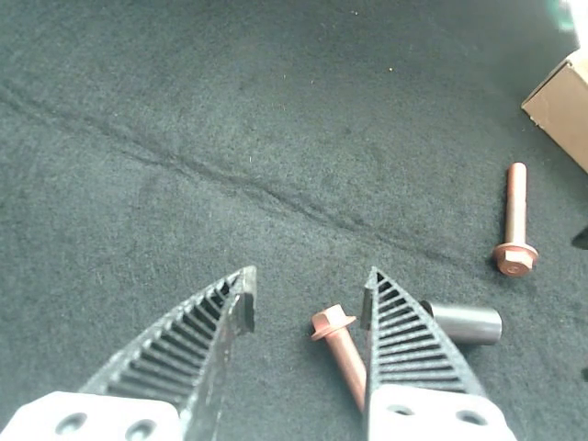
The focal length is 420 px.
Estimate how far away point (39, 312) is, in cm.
16.6
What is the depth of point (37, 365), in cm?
15.8
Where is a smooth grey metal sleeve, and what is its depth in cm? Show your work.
Location: (466, 322)
Endpoints: (459, 342), (463, 306)
Size in the image = √((463 − 459)² + (342 − 306)²) = 36 px
Physical size ≈ 1.6 cm
Distance from the camera = focal length × physical size ÷ size in the image = 420 × 1.6 ÷ 36 = 18.7 cm
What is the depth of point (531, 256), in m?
0.212
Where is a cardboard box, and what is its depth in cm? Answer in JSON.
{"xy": [561, 106], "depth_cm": 26.1}
